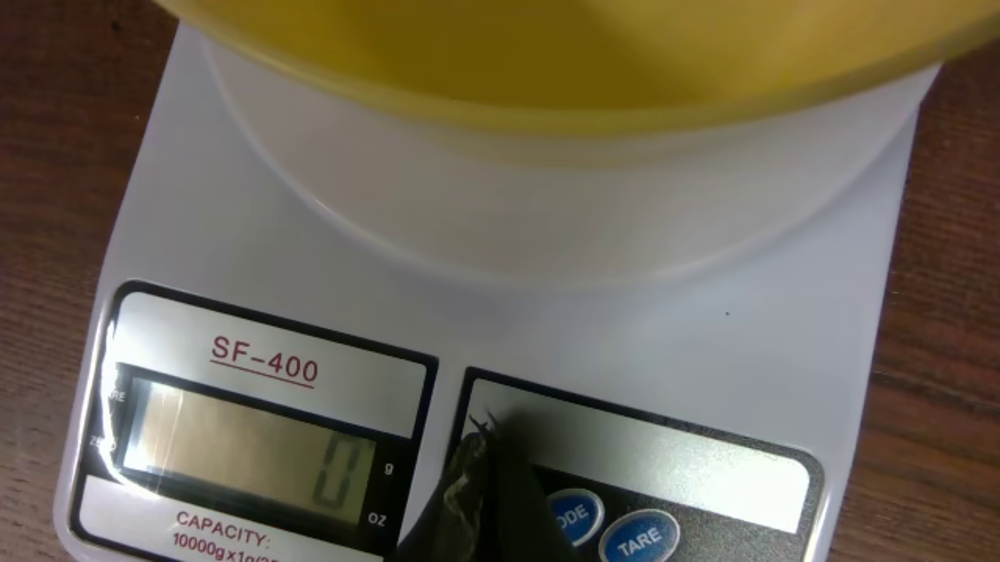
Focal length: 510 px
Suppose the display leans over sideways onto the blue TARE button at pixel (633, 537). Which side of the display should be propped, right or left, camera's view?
Right
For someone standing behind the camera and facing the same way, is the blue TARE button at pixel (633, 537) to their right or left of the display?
Right
